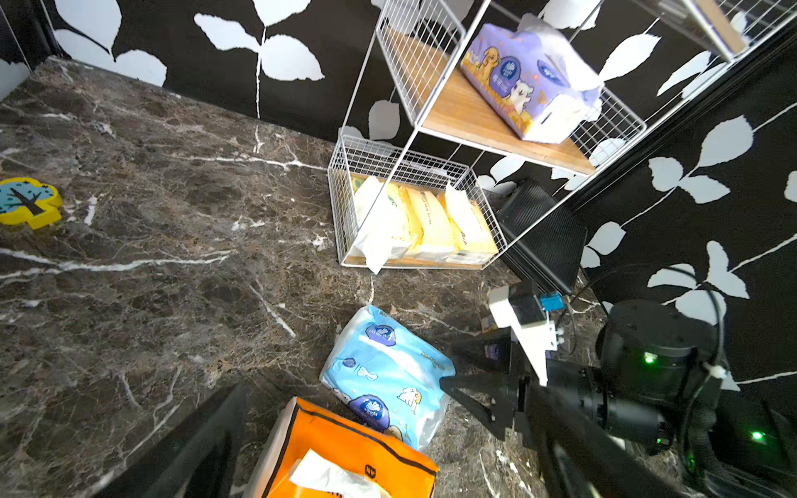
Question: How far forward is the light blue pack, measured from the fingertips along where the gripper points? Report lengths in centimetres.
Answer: About 15.5 cm along the axis.

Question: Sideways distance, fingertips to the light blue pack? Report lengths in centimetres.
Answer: For the light blue pack: 0.9 cm left.

